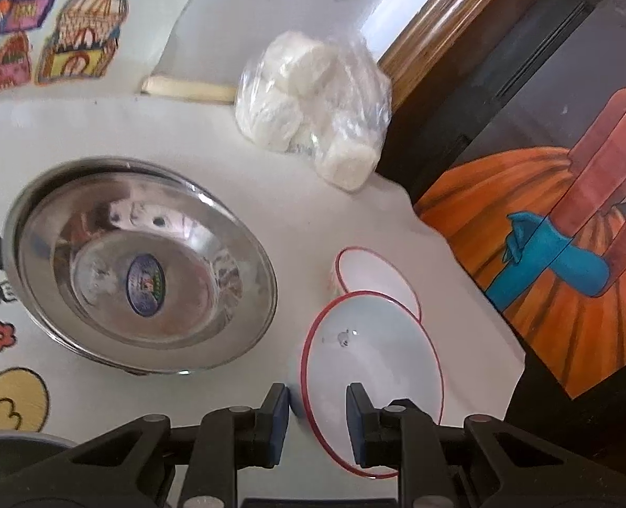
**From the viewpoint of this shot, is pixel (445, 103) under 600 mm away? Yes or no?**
No.

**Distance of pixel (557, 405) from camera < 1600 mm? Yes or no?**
Yes.

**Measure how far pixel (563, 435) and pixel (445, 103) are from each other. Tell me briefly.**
Around 838 mm.

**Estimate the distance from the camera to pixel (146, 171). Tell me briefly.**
Around 263 mm.

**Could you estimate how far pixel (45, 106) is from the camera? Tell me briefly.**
Estimated at 277 mm.

